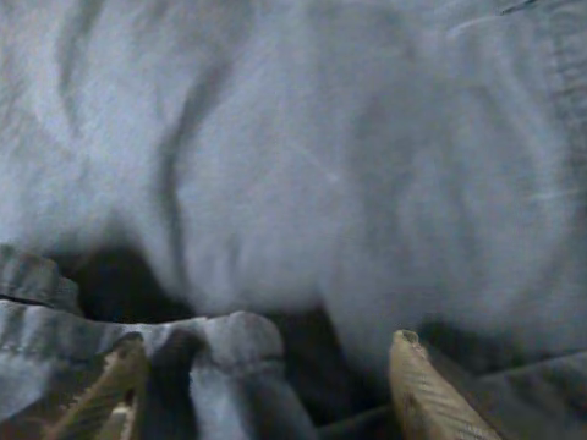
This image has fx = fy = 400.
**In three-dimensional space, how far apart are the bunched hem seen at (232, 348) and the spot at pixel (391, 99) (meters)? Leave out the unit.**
0.088

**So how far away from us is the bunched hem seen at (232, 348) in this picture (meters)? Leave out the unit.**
0.098

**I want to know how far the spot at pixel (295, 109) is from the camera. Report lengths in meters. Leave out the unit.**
0.130

